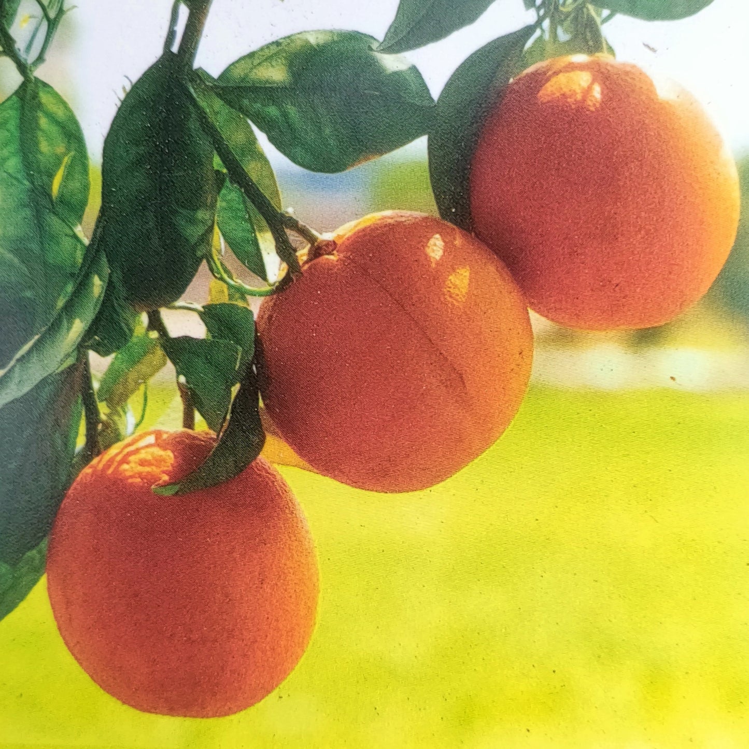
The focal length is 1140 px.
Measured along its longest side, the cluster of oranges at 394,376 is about 22.0 centimeters.
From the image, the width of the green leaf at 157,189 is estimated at 3.0 centimeters.
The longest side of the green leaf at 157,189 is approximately 6.9 centimeters.
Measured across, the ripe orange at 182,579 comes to 7.4 centimeters.
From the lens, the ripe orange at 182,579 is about 30.8 centimeters away.
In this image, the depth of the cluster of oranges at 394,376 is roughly 29.1 centimeters.
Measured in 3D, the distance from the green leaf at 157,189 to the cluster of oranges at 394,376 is 8.1 centimeters.
